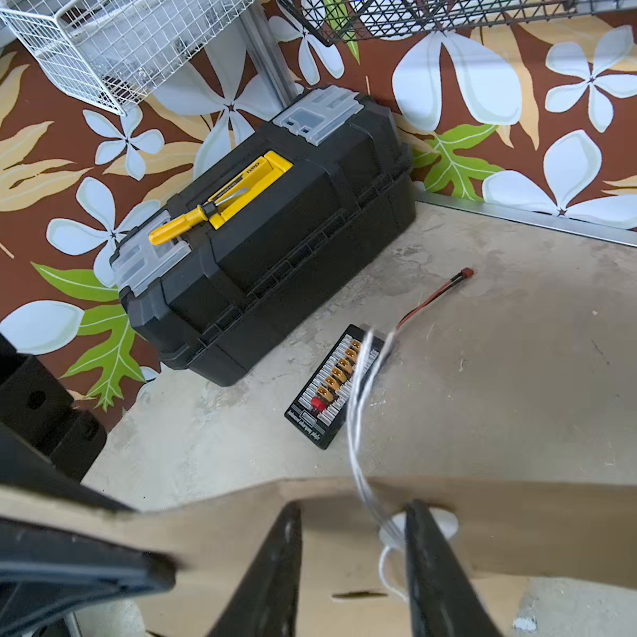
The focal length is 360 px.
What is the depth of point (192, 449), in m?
0.495
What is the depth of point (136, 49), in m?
0.353
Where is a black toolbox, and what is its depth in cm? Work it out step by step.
Pixel: (216, 293)
Opposite edges: (146, 338), (394, 124)
Size in pixels = √((394 - 146)² + (338 - 124)²) = 328 px
Physical size ≈ 38.6 cm
Distance from the camera = focal length · physical size / size in pixels = 360 · 38.6 / 328 = 42.4 cm
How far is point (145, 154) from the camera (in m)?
0.530
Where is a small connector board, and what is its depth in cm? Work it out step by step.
Pixel: (315, 412)
Opposite edges: (303, 433), (361, 348)
Size in pixels = √((361 - 303)² + (433 - 348)²) = 103 px
Physical size ≈ 12.0 cm
Distance from the camera = focal length · physical size / size in pixels = 360 · 12.0 / 103 = 41.9 cm
